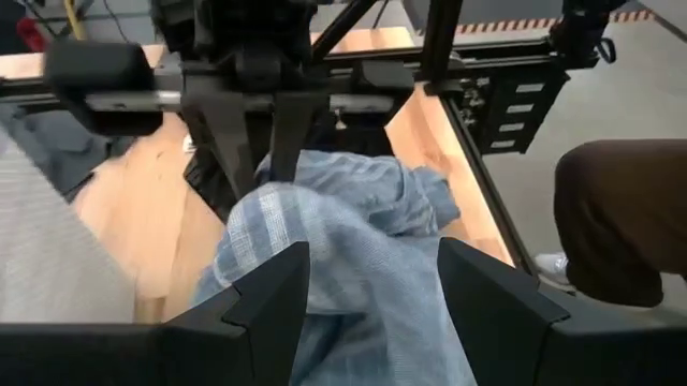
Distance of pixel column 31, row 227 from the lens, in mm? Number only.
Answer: 214
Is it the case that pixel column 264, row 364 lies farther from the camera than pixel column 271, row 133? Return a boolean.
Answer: false
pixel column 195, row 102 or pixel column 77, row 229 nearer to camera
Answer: pixel column 195, row 102
